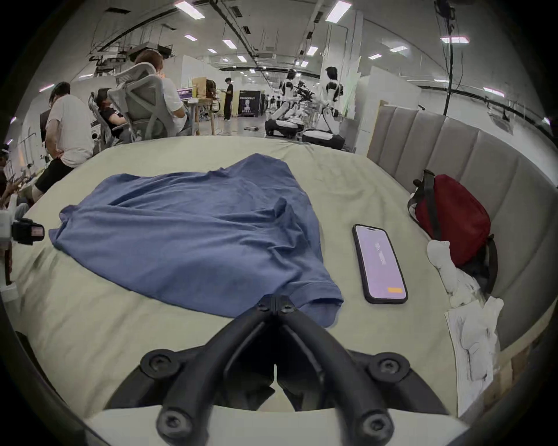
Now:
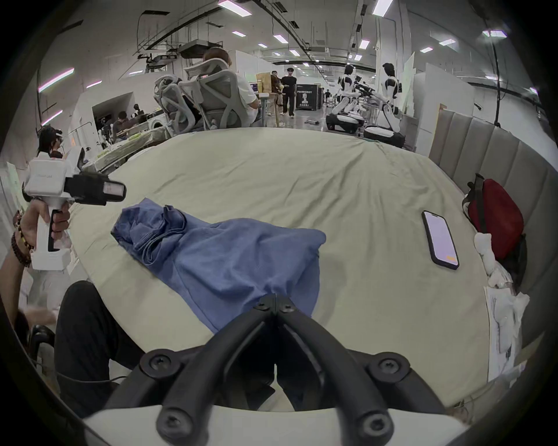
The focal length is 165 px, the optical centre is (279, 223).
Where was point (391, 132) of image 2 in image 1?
[330, 135]
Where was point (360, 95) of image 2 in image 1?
[301, 100]
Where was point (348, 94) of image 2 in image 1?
[288, 99]
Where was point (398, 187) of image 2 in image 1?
[323, 194]
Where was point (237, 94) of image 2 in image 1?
[163, 102]
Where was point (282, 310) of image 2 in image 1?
on the gripper
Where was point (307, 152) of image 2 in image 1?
[218, 161]
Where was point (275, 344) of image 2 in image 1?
on the gripper
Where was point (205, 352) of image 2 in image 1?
on the gripper
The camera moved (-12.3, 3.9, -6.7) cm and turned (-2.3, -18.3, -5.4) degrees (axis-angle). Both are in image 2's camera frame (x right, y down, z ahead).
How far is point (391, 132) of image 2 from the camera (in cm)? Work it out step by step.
In image 1: (330, 135)
Lens distortion: too large to triangulate
Depth ≈ 200.2 cm
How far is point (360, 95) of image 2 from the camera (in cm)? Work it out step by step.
In image 1: (301, 100)
Lens distortion: too large to triangulate
Depth ≈ 236.3 cm
